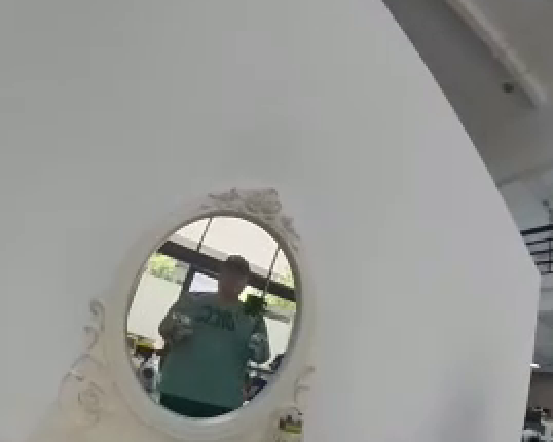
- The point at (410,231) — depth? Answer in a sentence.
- From the lens, the point at (410,231) is about 111.8 centimeters away.
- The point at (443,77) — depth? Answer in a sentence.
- From the lens, the point at (443,77) is about 449.8 centimeters away.
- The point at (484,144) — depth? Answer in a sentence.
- From the lens, the point at (484,144) is about 462.8 centimeters away.
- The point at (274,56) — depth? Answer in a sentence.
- From the lens, the point at (274,56) is about 113.3 centimeters away.
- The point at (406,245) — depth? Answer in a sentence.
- From the lens, the point at (406,245) is about 109.3 centimeters away.
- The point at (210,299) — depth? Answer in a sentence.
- From the lens, the point at (210,299) is about 89.2 centimeters away.
